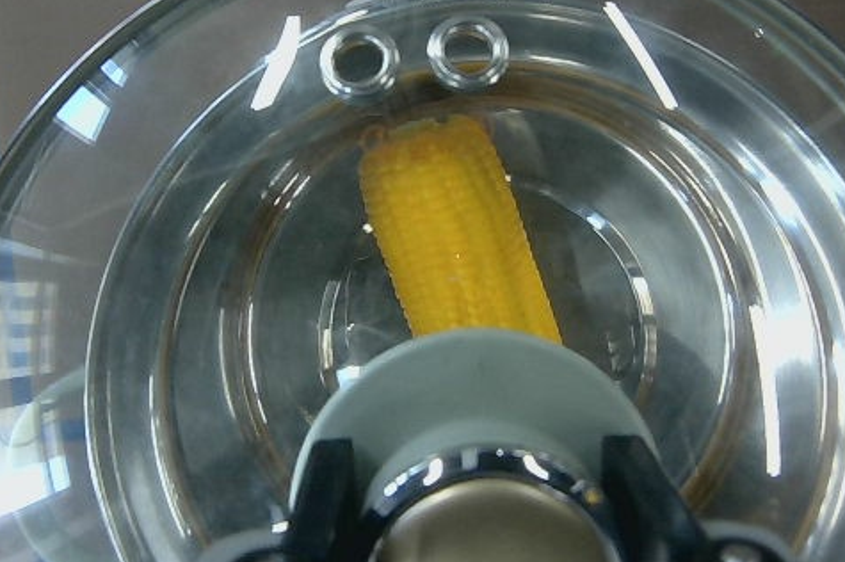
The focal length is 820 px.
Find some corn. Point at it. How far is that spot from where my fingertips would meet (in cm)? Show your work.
Where the fingertips would meet: pixel (477, 481), depth: about 16.0 cm
Corn: pixel (440, 203), depth: about 27.2 cm
Ahead = object depth - fingertip depth = 27.2 - 16.0 = 11.2 cm
Right of the fingertips: about -0.5 cm
Down from the fingertips: about -5.0 cm
Total distance = sqrt(ahead^2 + right^2 + down^2) = sqrt(11.2^2 + (-0.5)^2 + (-5.0)^2) = 12.3 cm
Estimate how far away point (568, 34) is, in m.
0.224
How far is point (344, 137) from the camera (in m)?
0.263
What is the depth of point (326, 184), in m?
0.278
